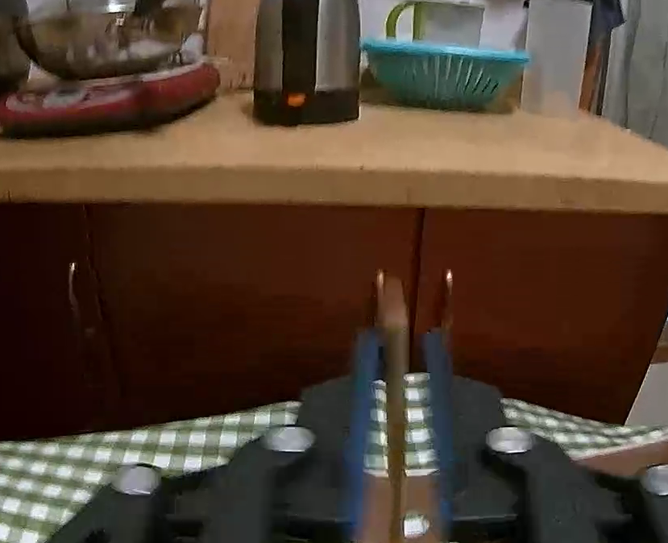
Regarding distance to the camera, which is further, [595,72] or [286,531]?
[595,72]

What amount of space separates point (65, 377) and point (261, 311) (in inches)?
12.60

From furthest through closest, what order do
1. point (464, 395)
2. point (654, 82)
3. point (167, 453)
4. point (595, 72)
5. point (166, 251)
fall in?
point (654, 82) → point (595, 72) → point (166, 251) → point (167, 453) → point (464, 395)

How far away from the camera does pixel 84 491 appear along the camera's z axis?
1.138 feet

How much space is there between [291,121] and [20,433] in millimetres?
664

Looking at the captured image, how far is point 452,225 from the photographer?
19.99 inches

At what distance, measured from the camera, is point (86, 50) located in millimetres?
589

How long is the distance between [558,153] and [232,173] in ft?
1.250

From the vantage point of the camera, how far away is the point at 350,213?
1.645ft

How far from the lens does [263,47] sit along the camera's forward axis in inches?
22.88

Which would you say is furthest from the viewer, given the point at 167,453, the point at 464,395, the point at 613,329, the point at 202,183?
the point at 613,329

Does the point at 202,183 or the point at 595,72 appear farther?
the point at 595,72

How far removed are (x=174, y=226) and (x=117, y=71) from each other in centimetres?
29.8

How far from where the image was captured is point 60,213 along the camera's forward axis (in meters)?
0.504

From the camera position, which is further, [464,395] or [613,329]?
[613,329]

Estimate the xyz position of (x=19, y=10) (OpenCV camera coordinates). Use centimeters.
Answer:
(-58.0, -43.3, 66.2)

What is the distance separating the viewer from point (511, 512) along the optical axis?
6.8 centimetres

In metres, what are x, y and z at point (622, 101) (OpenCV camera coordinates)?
(0.837, -0.490, 1.212)

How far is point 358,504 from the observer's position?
0.073 m

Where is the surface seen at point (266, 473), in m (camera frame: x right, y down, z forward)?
(-0.012, 0.033, 0.077)

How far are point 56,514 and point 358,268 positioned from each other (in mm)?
387

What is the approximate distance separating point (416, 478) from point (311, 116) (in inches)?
19.58

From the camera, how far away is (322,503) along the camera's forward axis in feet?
0.241
